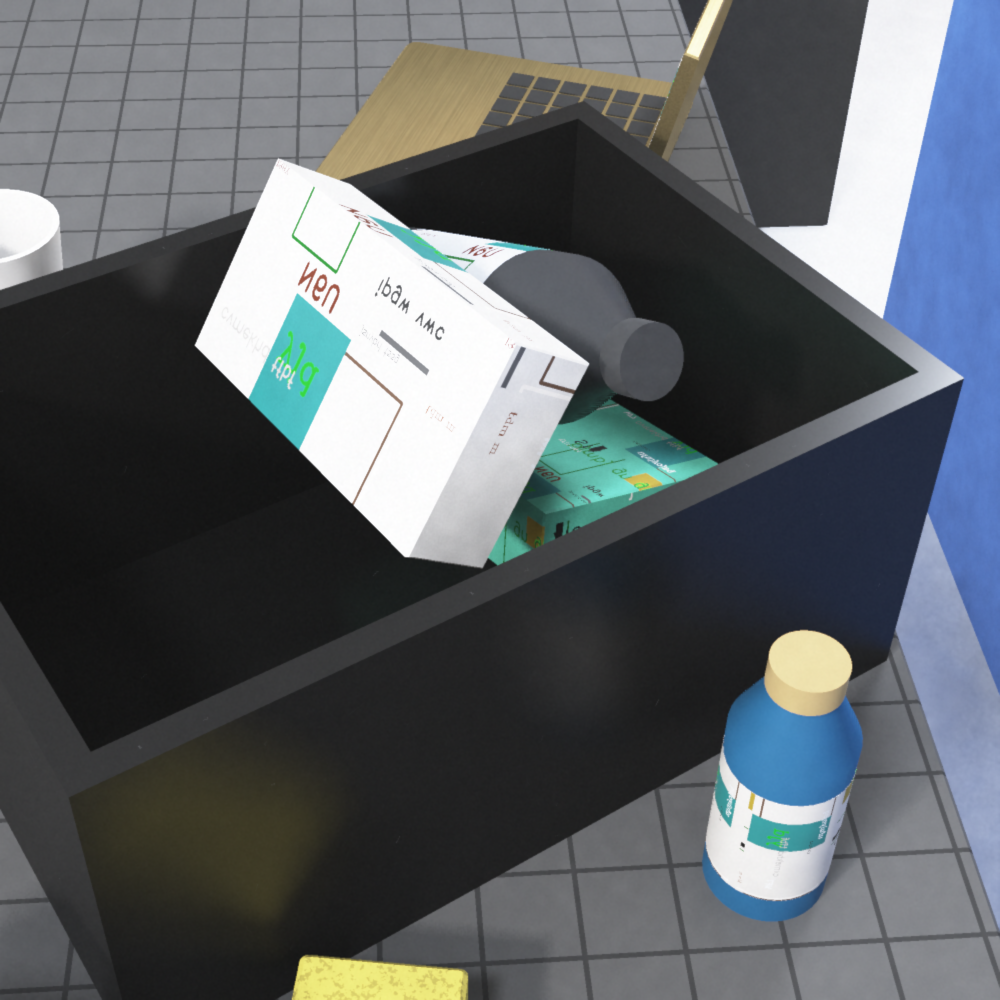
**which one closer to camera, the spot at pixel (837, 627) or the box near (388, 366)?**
The closer one is the box near (388, 366).

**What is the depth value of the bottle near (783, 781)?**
Close to 59.9 cm.

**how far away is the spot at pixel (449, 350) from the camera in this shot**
59.6 cm from the camera.

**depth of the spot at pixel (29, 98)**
113.3 cm or so.

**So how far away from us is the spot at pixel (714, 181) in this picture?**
Maybe 107.2 cm.

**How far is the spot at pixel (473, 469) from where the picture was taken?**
The depth is 59.3 cm.

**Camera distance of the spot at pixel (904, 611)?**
It's roughly 162.5 cm from the lens.

